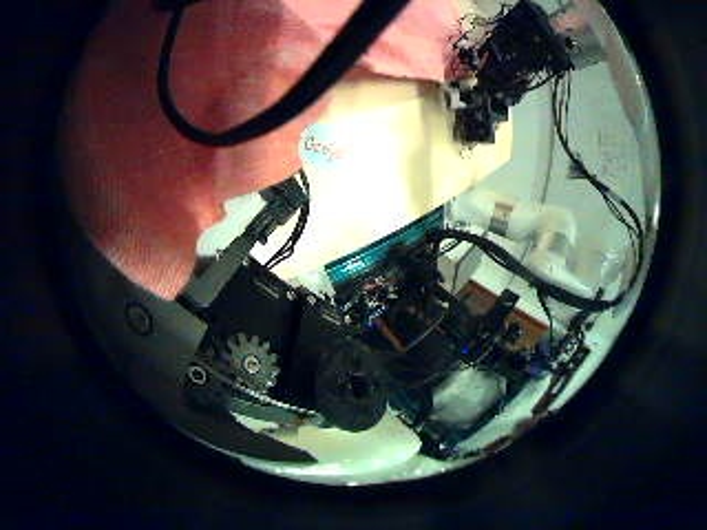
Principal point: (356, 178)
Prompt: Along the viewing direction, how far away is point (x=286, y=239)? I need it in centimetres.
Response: about 19.1 cm

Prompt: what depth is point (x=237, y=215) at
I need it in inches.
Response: about 6.2 in

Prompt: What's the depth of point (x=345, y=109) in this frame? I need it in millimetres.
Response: about 190 mm

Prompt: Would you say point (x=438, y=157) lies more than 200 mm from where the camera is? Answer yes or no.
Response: yes

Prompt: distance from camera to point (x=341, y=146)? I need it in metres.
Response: about 0.199 m

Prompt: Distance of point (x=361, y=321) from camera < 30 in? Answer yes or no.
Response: yes

